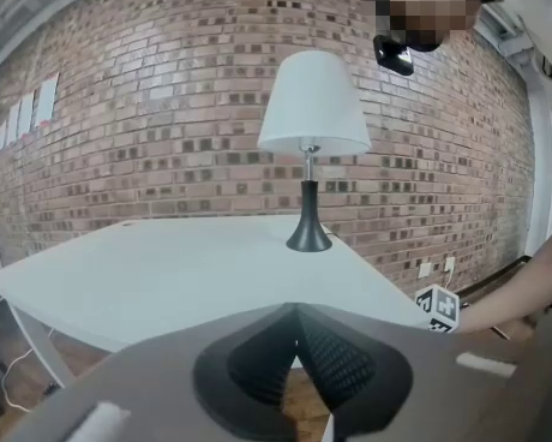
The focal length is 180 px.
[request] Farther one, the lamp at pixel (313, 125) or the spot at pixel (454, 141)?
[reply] the spot at pixel (454, 141)
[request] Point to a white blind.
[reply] No white blind in view, so I can't say.
